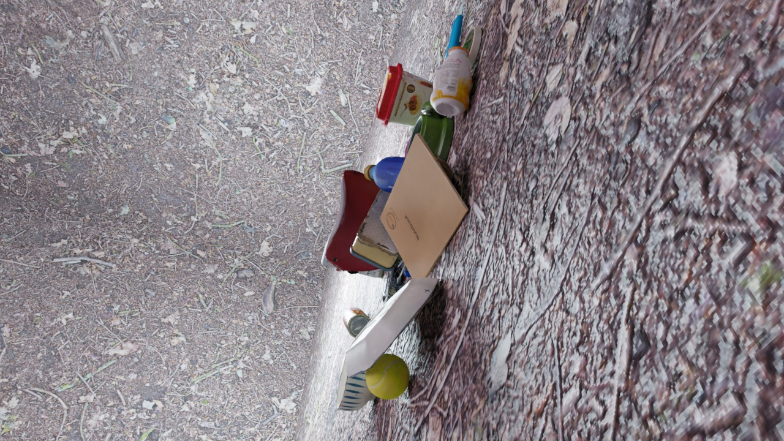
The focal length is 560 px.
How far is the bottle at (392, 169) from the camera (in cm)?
94.8
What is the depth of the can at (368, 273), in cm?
133.3
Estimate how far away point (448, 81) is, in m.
0.873
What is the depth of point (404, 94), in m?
1.052
